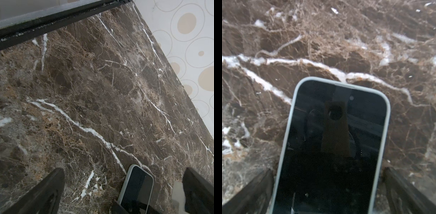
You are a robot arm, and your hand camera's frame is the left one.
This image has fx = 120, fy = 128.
### Which is further off, the point at (179, 97) or the phone at (138, 185)?
Between the point at (179, 97) and the phone at (138, 185), the more distant from the lens is the point at (179, 97).

### Distance from the phone at (138, 185) to the point at (33, 102)? Give it in inches.
Going straight from the point at (33, 102) to the phone at (138, 185) covers 9.5 in.

### What depth would a depth sensor at the camera report for the point at (33, 102)? Give it in inches.
The camera's distance to the point at (33, 102) comes out to 7.8 in.

### Tell me how far into the scene the point at (132, 45) sits, measured from the camera. Give it in inches.
From the lens, the point at (132, 45) is about 13.8 in away.

